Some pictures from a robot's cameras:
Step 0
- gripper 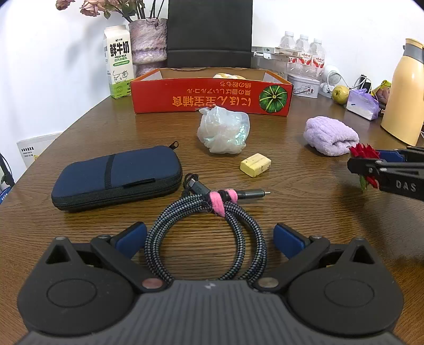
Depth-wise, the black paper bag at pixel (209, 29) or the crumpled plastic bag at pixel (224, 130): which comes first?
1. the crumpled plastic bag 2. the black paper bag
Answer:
1
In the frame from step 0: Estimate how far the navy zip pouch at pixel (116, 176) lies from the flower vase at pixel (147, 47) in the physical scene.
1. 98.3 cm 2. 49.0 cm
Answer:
2
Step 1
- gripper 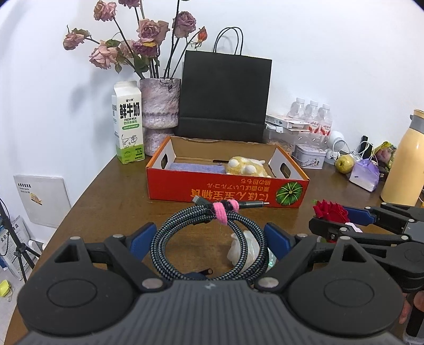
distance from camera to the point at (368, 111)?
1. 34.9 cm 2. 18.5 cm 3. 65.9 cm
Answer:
3
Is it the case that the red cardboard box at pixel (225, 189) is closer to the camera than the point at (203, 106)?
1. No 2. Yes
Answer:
2
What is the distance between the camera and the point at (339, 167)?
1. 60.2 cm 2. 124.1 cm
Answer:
1
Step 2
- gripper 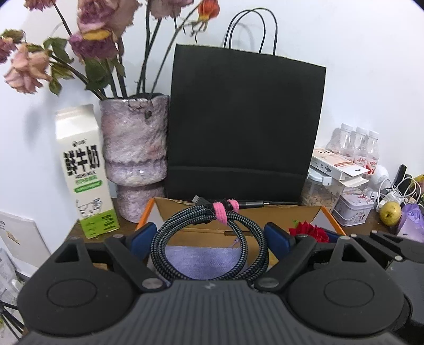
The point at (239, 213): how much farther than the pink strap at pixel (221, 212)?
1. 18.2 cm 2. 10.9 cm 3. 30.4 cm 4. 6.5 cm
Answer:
1
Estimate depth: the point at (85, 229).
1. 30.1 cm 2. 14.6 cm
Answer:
1
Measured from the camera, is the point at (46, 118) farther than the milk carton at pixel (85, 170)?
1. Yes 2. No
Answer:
1
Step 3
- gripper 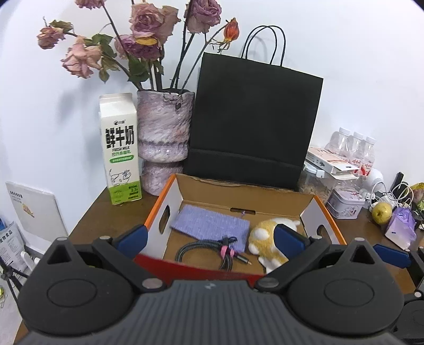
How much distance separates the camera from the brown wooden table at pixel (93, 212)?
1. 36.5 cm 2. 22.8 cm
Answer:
1
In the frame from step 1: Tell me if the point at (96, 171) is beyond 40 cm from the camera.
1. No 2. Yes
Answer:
2
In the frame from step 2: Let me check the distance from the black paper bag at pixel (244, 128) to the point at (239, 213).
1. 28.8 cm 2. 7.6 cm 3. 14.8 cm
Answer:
3
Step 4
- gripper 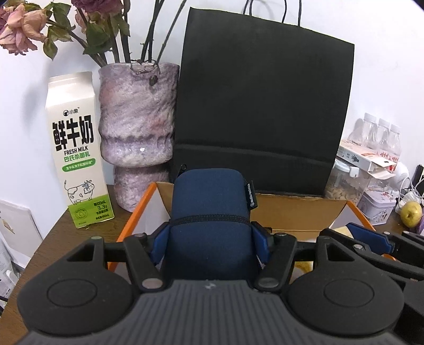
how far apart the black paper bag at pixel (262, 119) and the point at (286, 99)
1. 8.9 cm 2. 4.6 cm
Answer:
2
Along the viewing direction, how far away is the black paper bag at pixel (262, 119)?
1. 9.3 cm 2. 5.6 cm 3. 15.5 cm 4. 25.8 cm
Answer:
4
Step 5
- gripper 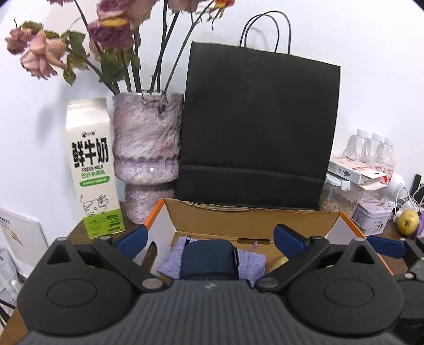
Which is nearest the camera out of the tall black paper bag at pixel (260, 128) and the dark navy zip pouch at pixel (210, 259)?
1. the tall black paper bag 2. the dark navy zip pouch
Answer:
2
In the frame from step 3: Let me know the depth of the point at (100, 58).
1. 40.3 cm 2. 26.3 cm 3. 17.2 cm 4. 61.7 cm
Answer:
2
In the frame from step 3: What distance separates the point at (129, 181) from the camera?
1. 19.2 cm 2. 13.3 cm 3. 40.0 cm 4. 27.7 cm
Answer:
3
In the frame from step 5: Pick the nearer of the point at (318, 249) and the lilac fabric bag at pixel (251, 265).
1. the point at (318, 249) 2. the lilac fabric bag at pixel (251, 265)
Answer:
1
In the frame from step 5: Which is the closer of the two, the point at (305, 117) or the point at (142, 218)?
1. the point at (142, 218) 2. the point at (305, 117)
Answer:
2
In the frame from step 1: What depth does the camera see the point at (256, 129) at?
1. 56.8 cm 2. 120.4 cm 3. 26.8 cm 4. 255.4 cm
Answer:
1
